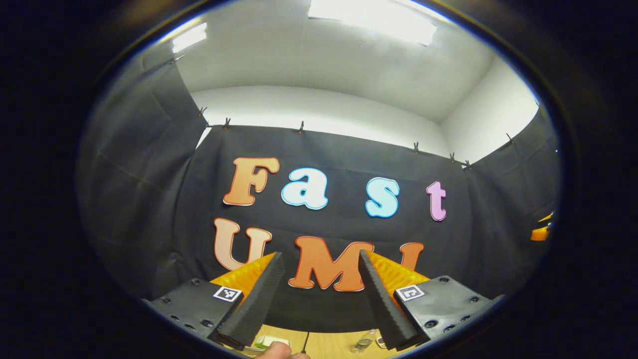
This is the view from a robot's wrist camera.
**Where along the depth axis is the spot at pixel (x=393, y=288), counting from the camera? A rough figure will do.**
68 mm

**Where along the depth axis is the spot at pixel (x=228, y=283), counting from the camera? A rough figure will do.**
71 mm

**How far do you reckon the spot at pixel (x=228, y=283) is from the spot at pixel (x=393, y=288)? A rough figure will do.**
105 mm

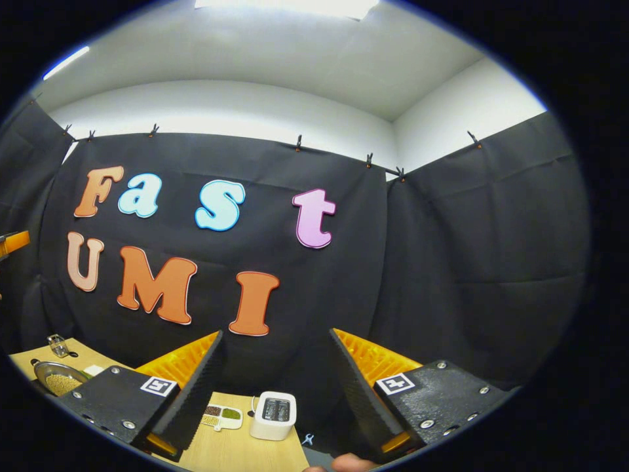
**Where along the depth axis is the spot at pixel (x=118, y=341), counting from the camera? A rough figure will do.**
494 mm

**Where along the depth axis is the spot at pixel (x=161, y=258), counting from the camera? A rough figure will do.**
644 mm

**How far do you reckon the spot at pixel (x=327, y=102) is from the spot at pixel (x=175, y=356)? A rough figure will do.**
2382 mm

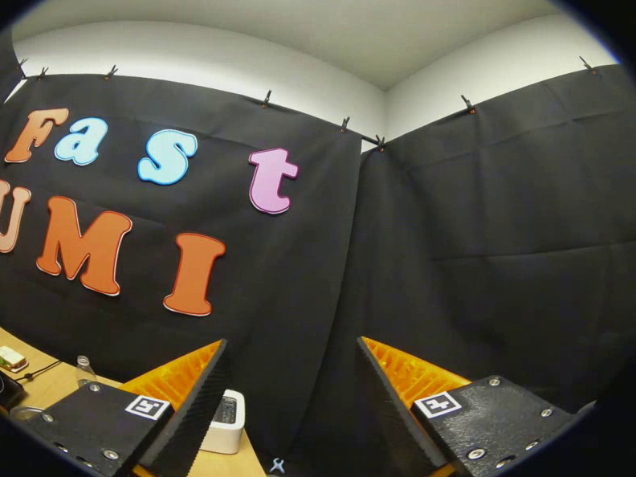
**Where along the depth axis is the black cloth wall @ (x=499, y=215), counting from the camera? A rough figure will do.**
565 mm

**Where along the depth axis is the spot at pixel (x=353, y=320), counting from the camera? A rough figure will do.**
886 mm

**How far do you reckon the black cloth wall @ (x=499, y=215) is from the spot at pixel (x=258, y=245)? A rough figure will do.**
796 mm

